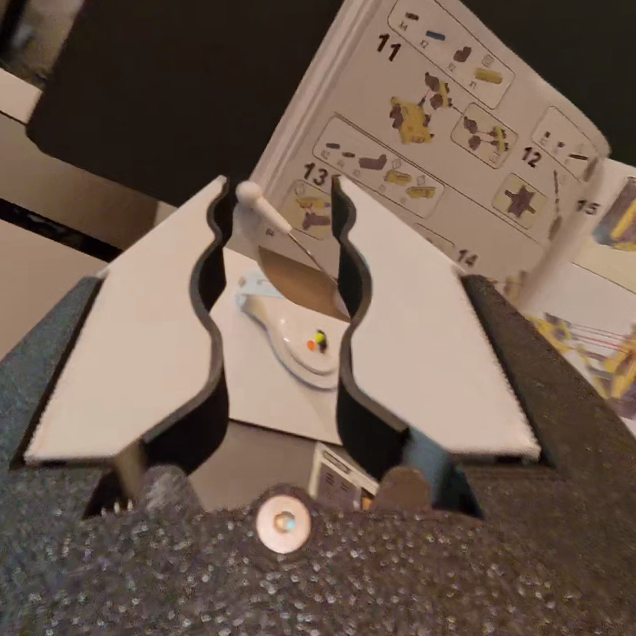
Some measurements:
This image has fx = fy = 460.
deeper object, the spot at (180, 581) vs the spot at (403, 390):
the spot at (403, 390)
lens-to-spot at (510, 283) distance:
10.3 inches
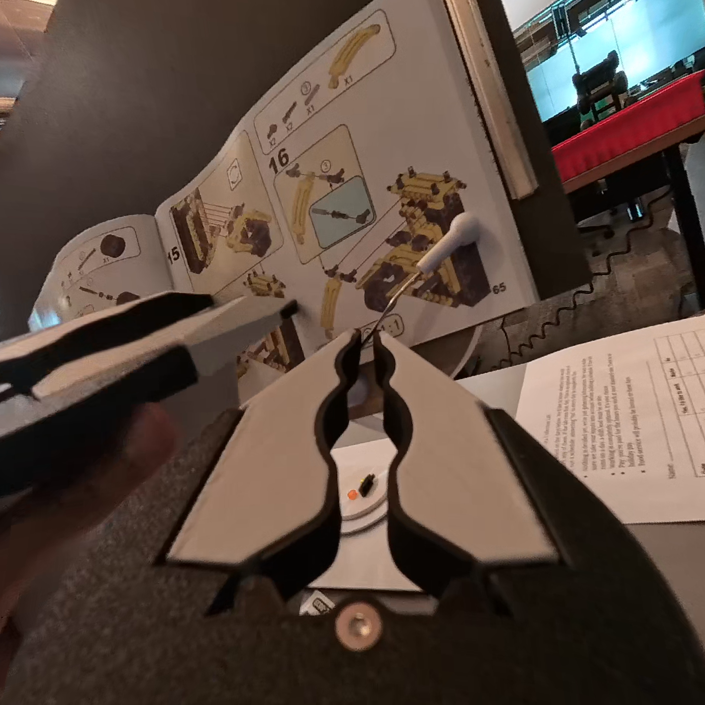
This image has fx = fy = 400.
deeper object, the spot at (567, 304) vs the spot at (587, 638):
the spot at (567, 304)
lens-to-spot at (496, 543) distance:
2.5 inches
